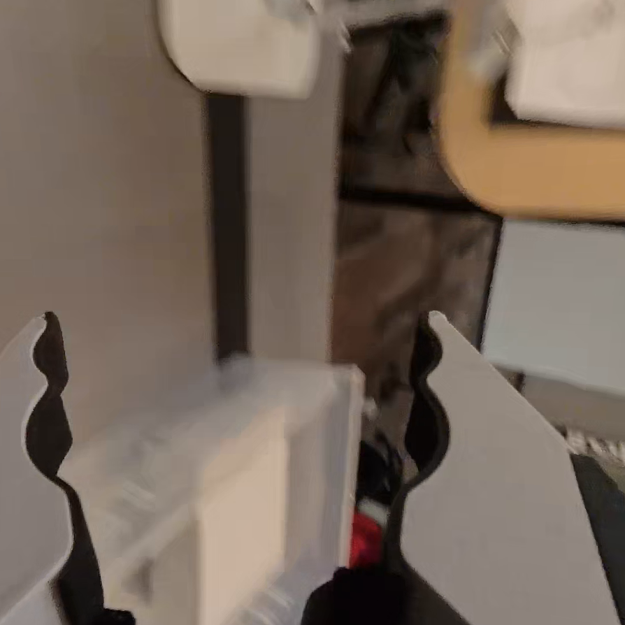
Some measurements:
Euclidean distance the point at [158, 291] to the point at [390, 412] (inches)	125.3
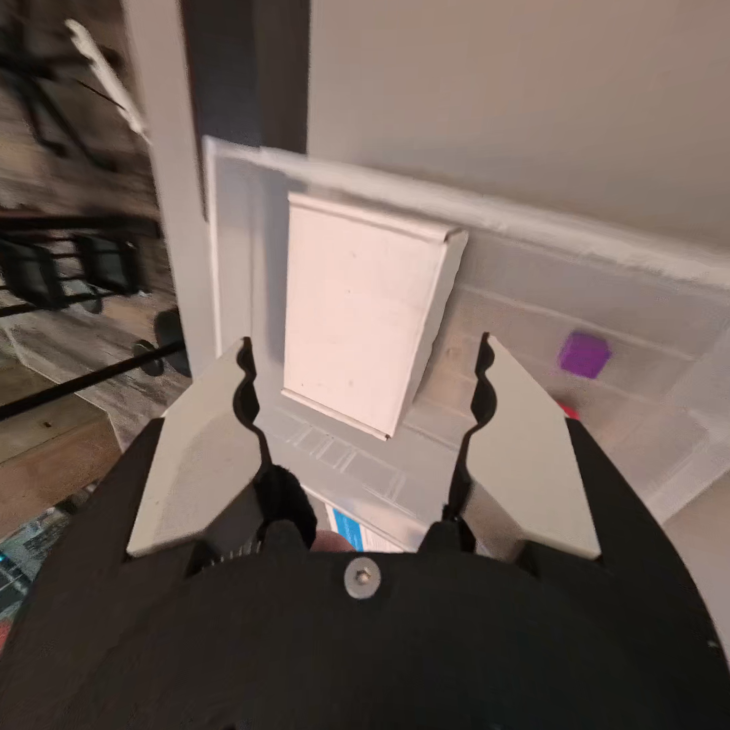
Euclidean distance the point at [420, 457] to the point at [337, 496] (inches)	3.5
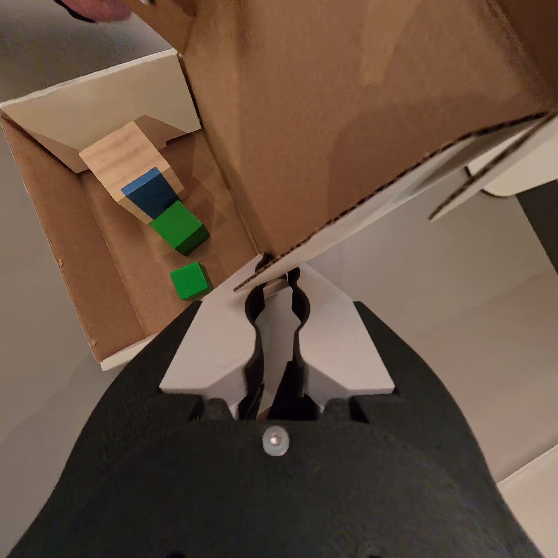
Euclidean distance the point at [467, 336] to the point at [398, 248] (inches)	3.6
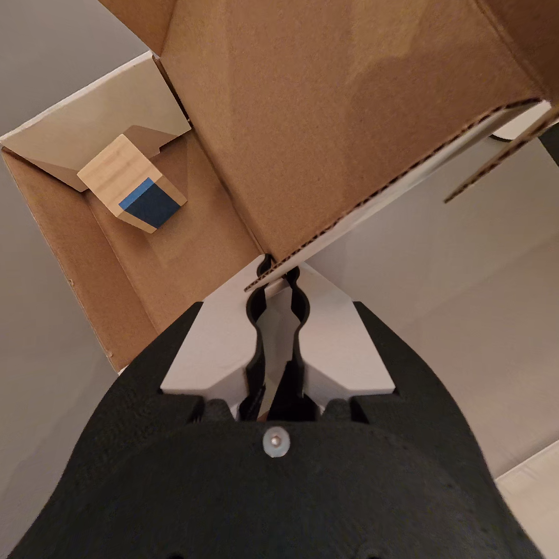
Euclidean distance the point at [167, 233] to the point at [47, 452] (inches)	7.3
